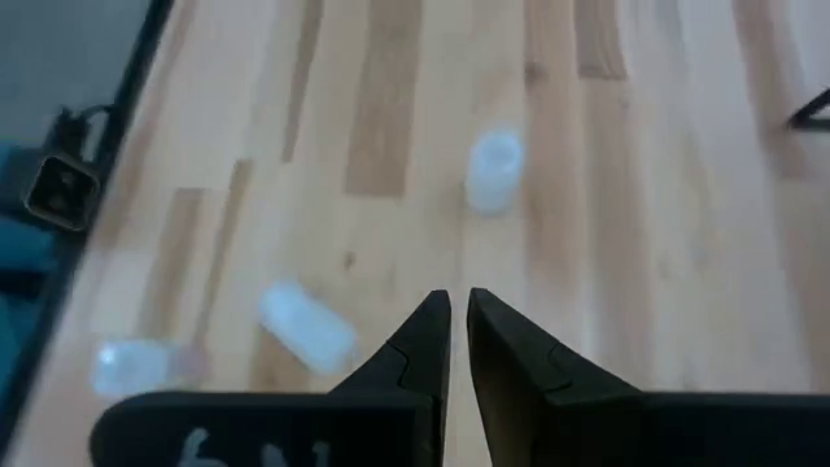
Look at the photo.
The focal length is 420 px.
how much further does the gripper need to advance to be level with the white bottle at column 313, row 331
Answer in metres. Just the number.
0.121
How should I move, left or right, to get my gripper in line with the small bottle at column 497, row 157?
right
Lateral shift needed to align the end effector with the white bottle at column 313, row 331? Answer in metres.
left by 0.074
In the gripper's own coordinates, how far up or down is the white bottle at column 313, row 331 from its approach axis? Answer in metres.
down by 0.087
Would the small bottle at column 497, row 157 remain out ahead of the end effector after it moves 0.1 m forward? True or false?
true
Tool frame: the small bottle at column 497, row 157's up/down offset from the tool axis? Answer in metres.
up by 0.011
